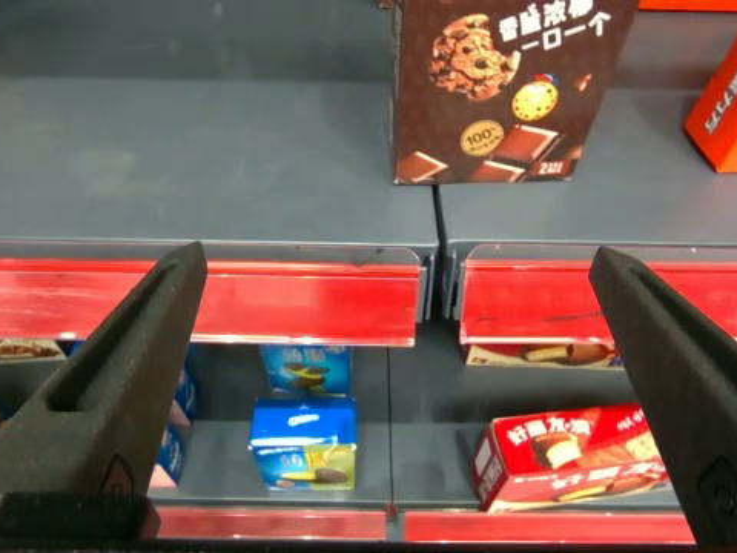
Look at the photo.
<question>Next: the spot at pixel (x=91, y=65) or the spot at pixel (x=429, y=366), which is closer to the camera? Reply in plain English.</question>
<answer>The spot at pixel (x=91, y=65), I think.</answer>
<question>Which is farther from the spot the photo was taken from, the spot at pixel (x=561, y=191) or the spot at pixel (x=680, y=314)? Reply in plain English.</question>
<answer>The farther one is the spot at pixel (x=561, y=191).</answer>
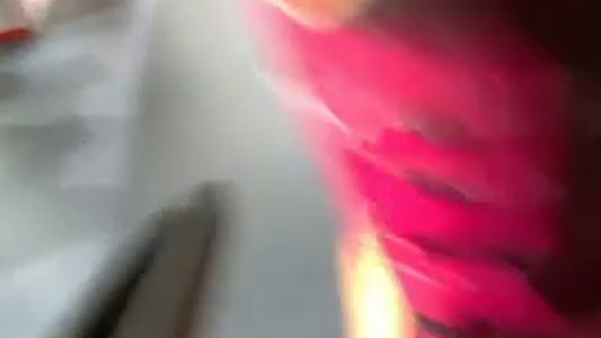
<question>Next: the spot at pixel (x=87, y=201) or the spot at pixel (x=245, y=12), which is closer to the camera? Reply in plain English.</question>
<answer>The spot at pixel (x=87, y=201), I think.</answer>
<question>Which is farther from the spot the photo was taken from, the spot at pixel (x=294, y=336) or the spot at pixel (x=183, y=125)? Reply in plain English.</question>
<answer>The farther one is the spot at pixel (x=183, y=125).</answer>
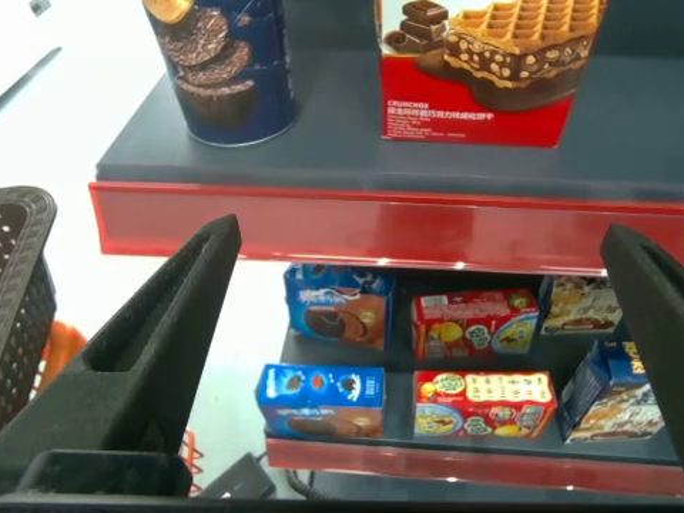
<question>Next: the spot at pixel (x=84, y=150) or the spot at pixel (x=436, y=33), which is closer to the camera? Reply in plain English.</question>
<answer>The spot at pixel (x=436, y=33), I think.</answer>
<question>Which is farther from the spot the photo was taken from, the spot at pixel (x=250, y=356) or the spot at pixel (x=529, y=167)? Reply in plain English.</question>
<answer>The farther one is the spot at pixel (x=250, y=356).</answer>
